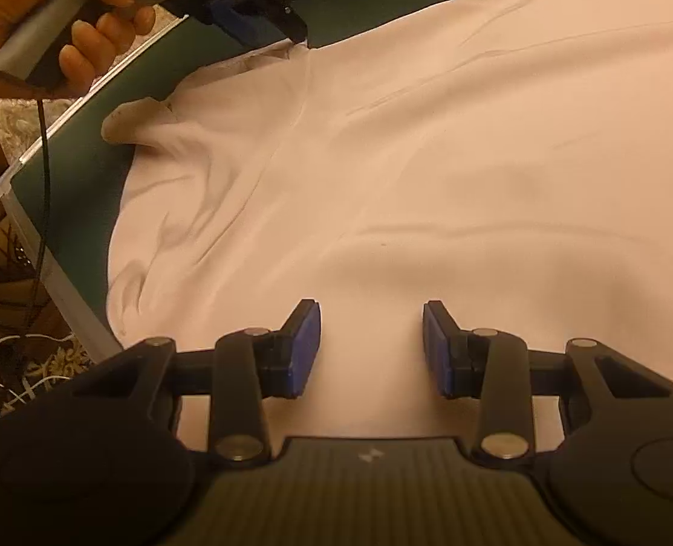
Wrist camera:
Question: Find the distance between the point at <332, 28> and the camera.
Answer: approximately 0.349 meters

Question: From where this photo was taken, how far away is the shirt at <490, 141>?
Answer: approximately 0.229 meters

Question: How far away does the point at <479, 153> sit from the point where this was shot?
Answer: approximately 0.227 meters

